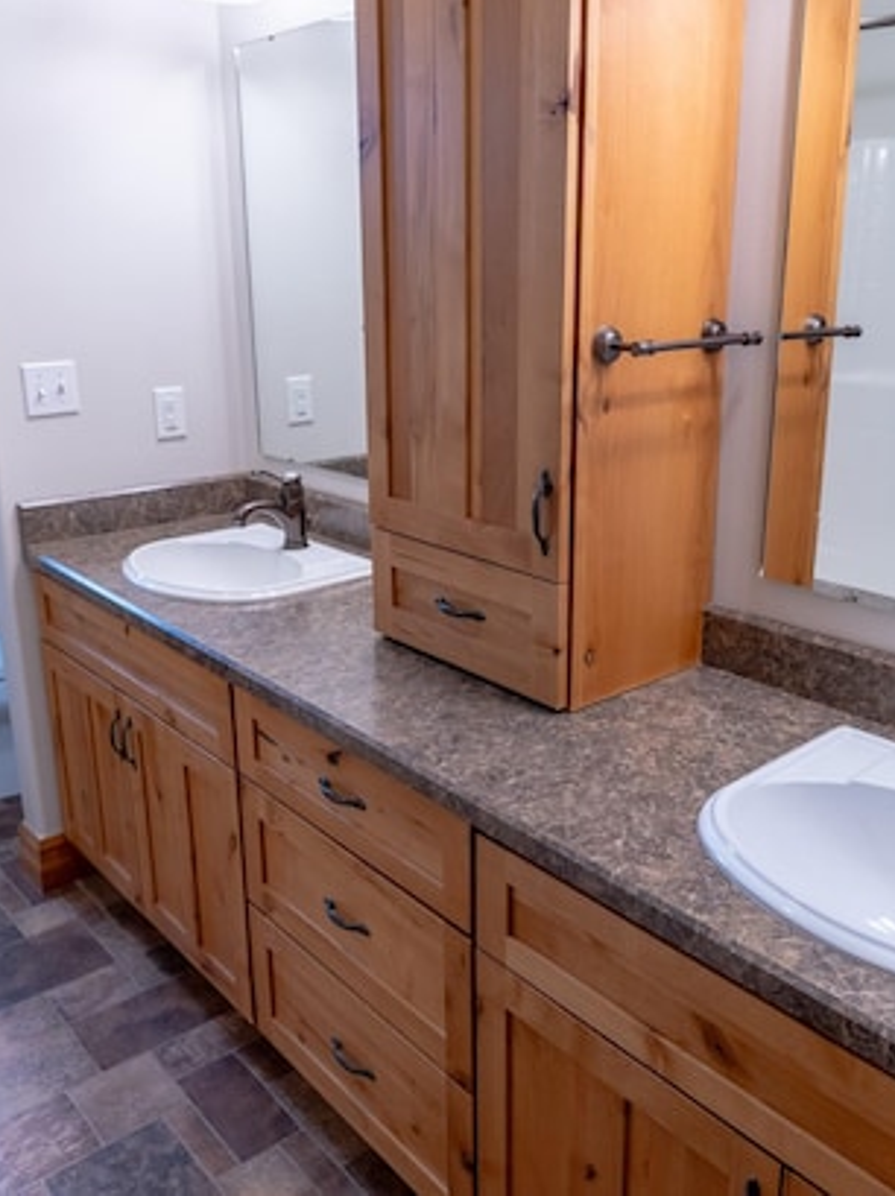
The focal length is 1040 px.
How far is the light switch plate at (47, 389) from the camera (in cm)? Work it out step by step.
Edges: (22, 389), (80, 389)
Actual size: about 12.8 cm
Size in pixels = 80 - 22 = 58 px
Distance = focal length * actual size / size in pixels = 1040 * 12.8 / 58 = 229.5 cm
